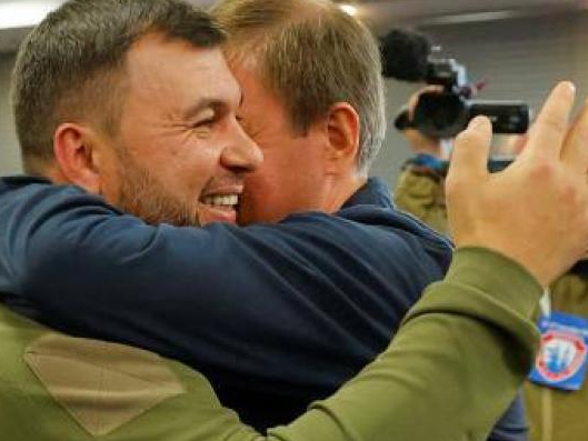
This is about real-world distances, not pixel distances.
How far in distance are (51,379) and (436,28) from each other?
28.2ft

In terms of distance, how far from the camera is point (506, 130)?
189cm

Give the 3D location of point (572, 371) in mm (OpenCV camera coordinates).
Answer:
(638, 346, 3048)

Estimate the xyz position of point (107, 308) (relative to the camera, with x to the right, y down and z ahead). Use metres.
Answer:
(-0.15, 0.07, 1.03)

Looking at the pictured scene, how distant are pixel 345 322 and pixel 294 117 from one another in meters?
0.30

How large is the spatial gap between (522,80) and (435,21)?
0.74 m

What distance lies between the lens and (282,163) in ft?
4.42

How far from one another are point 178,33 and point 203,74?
0.05 meters

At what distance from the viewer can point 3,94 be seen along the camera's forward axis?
11.4 metres

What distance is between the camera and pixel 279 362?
108 cm

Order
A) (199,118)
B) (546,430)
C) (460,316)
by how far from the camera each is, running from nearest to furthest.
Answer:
1. (460,316)
2. (199,118)
3. (546,430)

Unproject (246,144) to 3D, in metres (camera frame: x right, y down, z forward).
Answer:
(-0.05, -0.07, 1.26)

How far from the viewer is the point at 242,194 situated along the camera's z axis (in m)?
1.35

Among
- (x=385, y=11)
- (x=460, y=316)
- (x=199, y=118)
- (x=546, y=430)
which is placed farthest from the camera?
(x=385, y=11)

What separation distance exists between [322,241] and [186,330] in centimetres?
16

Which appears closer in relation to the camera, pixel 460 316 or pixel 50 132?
pixel 460 316

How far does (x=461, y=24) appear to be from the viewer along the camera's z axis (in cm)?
935

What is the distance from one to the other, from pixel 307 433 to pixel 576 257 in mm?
246

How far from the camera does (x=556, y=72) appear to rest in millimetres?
9068

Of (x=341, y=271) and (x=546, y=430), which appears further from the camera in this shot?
(x=546, y=430)

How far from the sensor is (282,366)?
109 cm

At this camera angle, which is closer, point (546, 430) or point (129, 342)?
point (129, 342)

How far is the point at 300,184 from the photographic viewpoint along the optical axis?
1.35 meters
